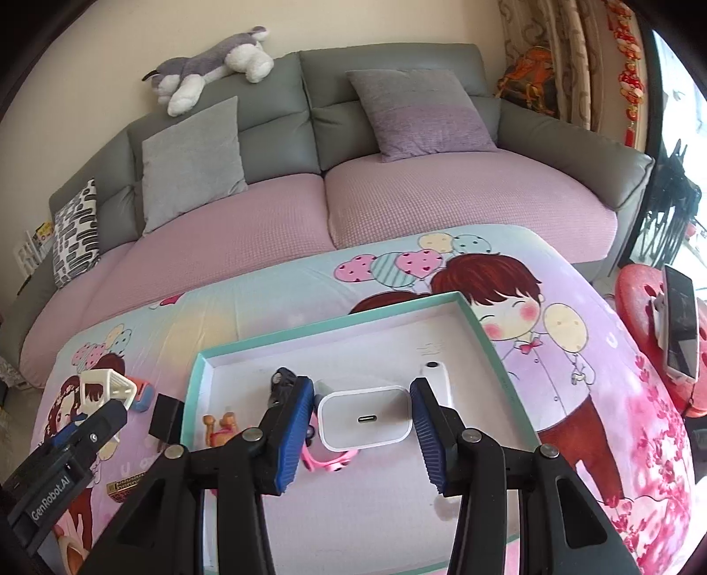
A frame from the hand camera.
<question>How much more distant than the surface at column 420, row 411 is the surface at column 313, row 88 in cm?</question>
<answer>roughly 64.3 centimeters</answer>
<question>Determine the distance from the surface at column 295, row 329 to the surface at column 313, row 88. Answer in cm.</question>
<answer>roughly 97.0 centimeters</answer>
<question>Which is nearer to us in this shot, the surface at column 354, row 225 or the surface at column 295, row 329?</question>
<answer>the surface at column 295, row 329</answer>
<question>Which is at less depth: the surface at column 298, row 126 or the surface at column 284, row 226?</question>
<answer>the surface at column 284, row 226</answer>
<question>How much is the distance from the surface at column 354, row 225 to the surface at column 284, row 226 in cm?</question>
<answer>roughly 14.3 centimeters</answer>
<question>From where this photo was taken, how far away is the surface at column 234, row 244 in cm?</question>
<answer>roughly 49.8 centimeters</answer>
